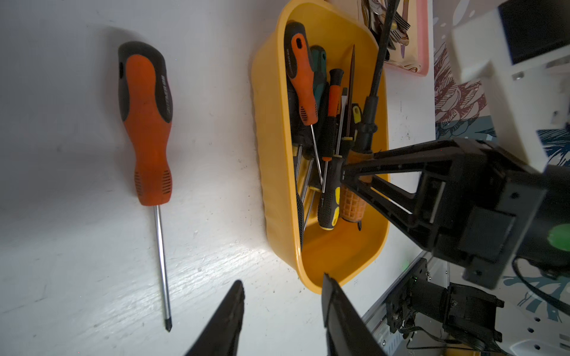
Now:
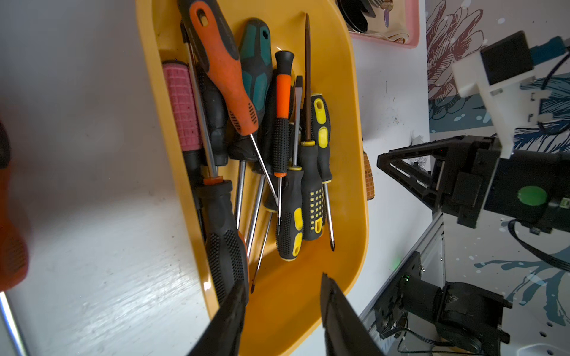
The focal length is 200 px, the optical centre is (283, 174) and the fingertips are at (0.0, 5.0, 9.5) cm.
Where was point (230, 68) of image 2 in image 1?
[308, 77]
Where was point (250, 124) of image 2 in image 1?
[314, 117]
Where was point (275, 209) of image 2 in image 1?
[319, 187]
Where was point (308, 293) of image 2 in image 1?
[337, 261]
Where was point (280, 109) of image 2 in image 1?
[331, 109]
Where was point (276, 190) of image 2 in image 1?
[322, 171]
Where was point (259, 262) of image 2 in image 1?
[304, 230]
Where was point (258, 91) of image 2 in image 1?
[317, 95]
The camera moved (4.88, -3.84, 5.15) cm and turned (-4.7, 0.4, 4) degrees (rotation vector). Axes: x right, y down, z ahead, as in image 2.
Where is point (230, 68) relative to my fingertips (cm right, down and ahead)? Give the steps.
Match in image 1: (308, 77)
Lens distortion: small
Without the rotation = (308, 77) rotated by (4.7, -0.4, -4) degrees = (300, 54)
Disparity in x = 300 - 230 = 70 px
Pixels from centre = 300 - 283 = 17 px
Depth = (focal length × move right - pixels from centre × move ahead) / disparity = (200 × 4.88 - 17 × 5.15) / 70 = (976 - 87.55) / 70 = 888.45 / 70 = 12.7 cm
Right of the camera ≈ -3.4 cm
Down from the camera ≈ -6.3 cm
From the fingertips = (right, down, depth) - fingertips = (-3.4, -6.3, 12.7) - (0.0, 5.0, 9.5) = (-3.4, -11.3, 3.2) cm
Between the fingers? no
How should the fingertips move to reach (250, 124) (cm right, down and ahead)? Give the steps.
Match in image 1: (314, 117)
Lens distortion: small
Without the rotation = (314, 117) rotated by (4.7, -0.4, -4) degrees = (309, 97)
Disparity in x = 309 - 250 = 59 px
Pixels from centre = 309 - 283 = 26 px
Depth = (focal length × move right - pixels from centre × move ahead) / disparity = (200 × 4.88 - 26 × 5.15) / 59 = (976 - 133.9) / 59 = 842.1 / 59 = 14.3 cm
Right of the camera ≈ -2.4 cm
Down from the camera ≈ -3.4 cm
From the fingertips = (right, down, depth) - fingertips = (-2.4, -3.4, 14.3) - (0.0, 5.0, 9.5) = (-2.4, -8.4, 4.8) cm
Between the fingers? no
